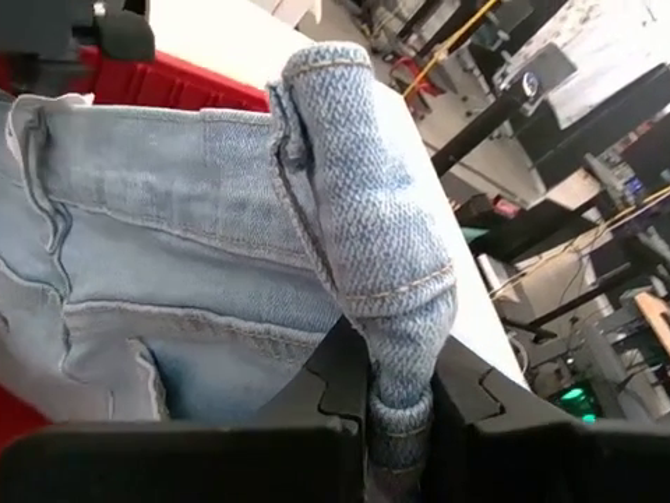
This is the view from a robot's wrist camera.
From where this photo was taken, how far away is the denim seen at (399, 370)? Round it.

3 inches

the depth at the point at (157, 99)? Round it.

13 inches

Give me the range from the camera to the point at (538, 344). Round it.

95 inches

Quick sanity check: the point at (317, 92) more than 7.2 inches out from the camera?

No

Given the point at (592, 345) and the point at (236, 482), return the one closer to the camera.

The point at (236, 482)

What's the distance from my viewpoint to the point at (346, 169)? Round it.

3 inches

